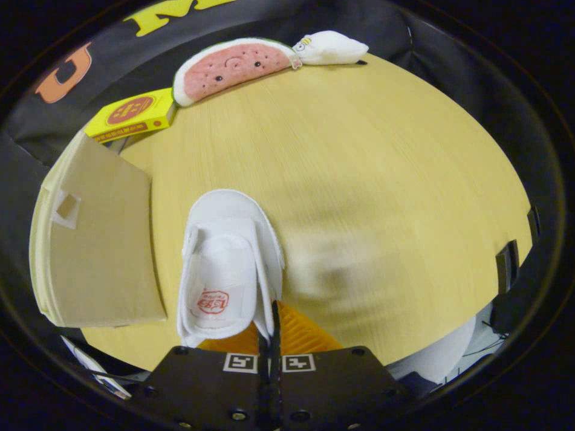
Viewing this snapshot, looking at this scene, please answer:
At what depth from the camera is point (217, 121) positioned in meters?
0.28

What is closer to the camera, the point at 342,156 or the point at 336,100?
the point at 342,156

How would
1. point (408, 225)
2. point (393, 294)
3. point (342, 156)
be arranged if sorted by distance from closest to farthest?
point (393, 294) < point (408, 225) < point (342, 156)

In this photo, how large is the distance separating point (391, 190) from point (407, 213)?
3.6 centimetres

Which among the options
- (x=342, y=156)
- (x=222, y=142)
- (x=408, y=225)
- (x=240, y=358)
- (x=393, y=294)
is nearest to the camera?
(x=240, y=358)

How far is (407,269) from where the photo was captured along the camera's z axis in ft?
0.55

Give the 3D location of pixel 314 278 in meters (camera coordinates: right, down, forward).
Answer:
(0.026, 0.068, 0.174)

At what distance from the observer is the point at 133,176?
20.0 centimetres

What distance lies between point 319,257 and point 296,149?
15.6cm

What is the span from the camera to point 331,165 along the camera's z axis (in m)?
0.23

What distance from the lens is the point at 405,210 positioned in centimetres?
19.3

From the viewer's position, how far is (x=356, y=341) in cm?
14.2

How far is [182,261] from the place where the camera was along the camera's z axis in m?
0.19

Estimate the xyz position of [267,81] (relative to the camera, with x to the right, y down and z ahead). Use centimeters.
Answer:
(-3.6, -32.7, 31.7)

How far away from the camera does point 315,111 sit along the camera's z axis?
0.867 ft

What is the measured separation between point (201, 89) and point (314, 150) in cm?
28.6

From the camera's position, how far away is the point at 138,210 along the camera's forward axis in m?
0.20

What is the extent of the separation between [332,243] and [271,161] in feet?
0.45

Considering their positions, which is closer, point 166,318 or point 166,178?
point 166,318

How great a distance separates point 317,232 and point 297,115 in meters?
0.21

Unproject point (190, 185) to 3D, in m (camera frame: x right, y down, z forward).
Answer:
(-0.129, -0.047, 0.235)

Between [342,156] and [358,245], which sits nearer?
[358,245]

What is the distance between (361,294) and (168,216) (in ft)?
0.81
